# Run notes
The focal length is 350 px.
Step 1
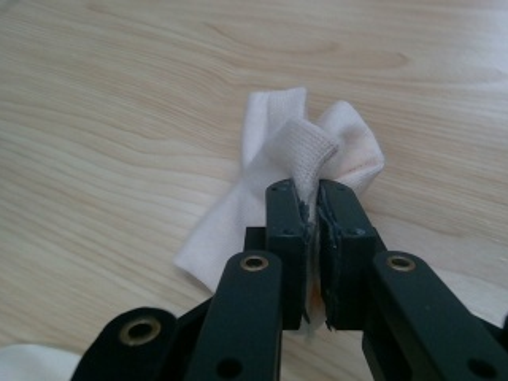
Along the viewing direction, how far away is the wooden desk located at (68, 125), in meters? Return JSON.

{"result_m": 0.225}

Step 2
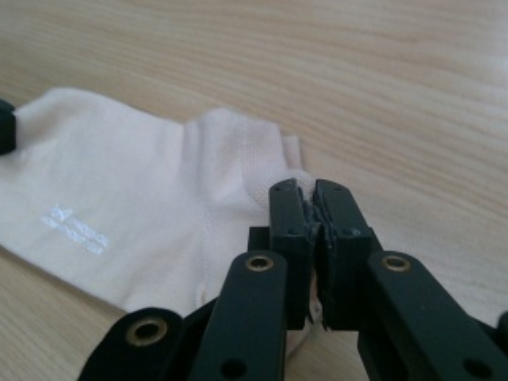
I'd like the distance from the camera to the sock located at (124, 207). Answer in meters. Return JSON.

{"result_m": 0.152}

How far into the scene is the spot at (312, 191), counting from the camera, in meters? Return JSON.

{"result_m": 0.107}

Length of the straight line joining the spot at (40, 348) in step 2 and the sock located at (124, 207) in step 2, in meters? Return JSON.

{"result_m": 0.062}

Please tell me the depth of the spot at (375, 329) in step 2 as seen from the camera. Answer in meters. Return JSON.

{"result_m": 0.069}

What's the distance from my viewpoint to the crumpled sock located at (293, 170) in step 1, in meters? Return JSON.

{"result_m": 0.104}

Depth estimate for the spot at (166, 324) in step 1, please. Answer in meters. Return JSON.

{"result_m": 0.057}

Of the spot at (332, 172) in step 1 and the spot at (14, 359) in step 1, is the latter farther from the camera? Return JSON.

{"result": true}

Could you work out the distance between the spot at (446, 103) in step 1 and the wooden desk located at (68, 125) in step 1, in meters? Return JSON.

{"result_m": 0.221}

